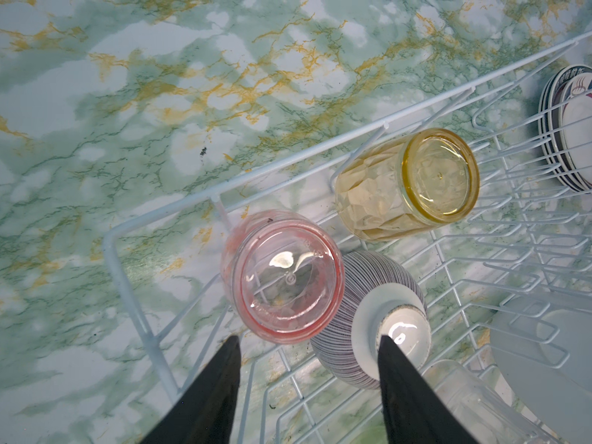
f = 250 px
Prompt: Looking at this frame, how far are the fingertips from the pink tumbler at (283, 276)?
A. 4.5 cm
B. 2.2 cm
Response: A

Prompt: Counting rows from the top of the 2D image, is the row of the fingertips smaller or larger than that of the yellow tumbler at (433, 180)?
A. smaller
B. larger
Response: B

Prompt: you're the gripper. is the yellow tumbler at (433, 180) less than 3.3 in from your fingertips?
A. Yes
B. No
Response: B

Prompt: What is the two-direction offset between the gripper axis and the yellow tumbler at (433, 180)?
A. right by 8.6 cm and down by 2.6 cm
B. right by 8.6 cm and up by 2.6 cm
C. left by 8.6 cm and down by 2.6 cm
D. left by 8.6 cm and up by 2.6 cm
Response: B

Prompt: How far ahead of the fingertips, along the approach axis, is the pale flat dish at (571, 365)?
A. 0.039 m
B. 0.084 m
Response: B

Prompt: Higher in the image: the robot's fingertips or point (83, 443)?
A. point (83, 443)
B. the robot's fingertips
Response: B

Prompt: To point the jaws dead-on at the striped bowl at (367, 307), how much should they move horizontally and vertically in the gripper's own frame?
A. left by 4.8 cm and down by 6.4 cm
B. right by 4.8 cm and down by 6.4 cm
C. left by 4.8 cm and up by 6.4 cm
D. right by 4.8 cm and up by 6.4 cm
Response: B

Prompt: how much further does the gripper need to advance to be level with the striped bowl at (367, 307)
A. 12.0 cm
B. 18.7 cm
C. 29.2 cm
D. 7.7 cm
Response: D

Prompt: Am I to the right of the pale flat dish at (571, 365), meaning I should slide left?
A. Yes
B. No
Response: B

